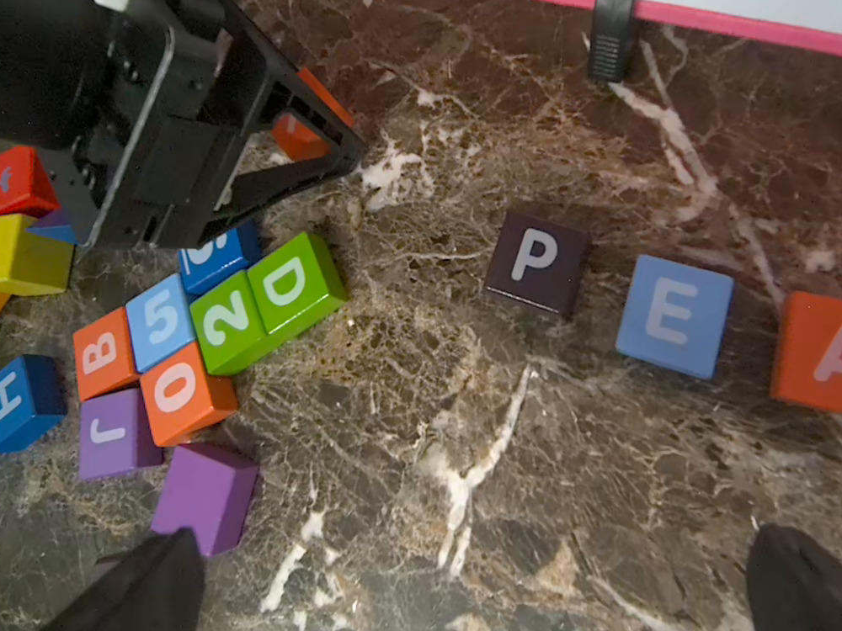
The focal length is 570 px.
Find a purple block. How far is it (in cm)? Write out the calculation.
Location: (211, 478)
Endpoints: (163, 487), (246, 512)
Span in pixels = √((246 − 163)² + (512 − 487)²) = 87 px
Real span ≈ 3.3 cm
Depth = focal length × real span ÷ span in pixels = 570 × 3.3 ÷ 87 = 21.6 cm
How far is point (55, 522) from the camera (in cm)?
24.8
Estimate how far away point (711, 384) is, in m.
0.185
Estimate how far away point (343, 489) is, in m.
0.213
